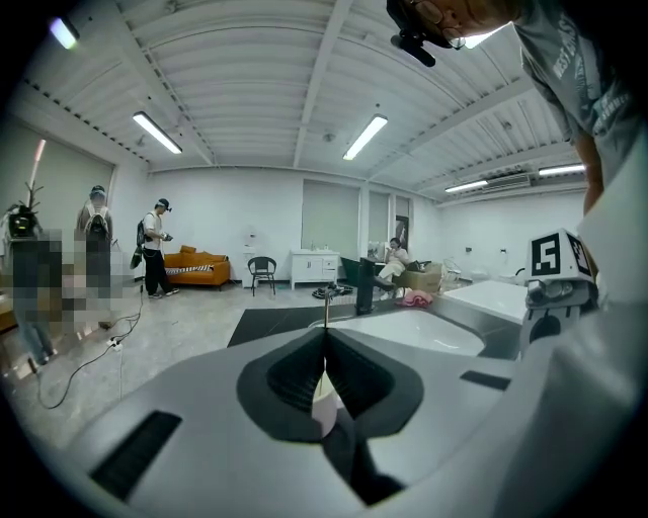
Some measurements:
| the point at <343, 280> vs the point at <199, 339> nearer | point at <199, 339> |
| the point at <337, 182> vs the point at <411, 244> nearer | point at <337, 182> |
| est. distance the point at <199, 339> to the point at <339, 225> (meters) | 3.49 |
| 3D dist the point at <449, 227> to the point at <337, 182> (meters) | 3.89 |
